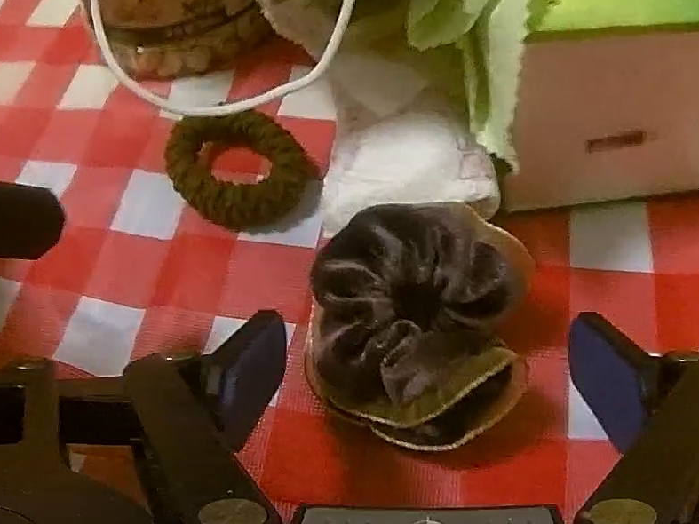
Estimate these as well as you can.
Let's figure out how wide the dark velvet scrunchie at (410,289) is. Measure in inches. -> approx. 2.1 inches
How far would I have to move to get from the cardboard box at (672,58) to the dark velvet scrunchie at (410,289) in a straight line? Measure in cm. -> approx. 9.0 centimetres
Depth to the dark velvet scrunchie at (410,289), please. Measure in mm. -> approx. 164 millimetres
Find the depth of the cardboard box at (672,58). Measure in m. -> approx. 0.163 metres
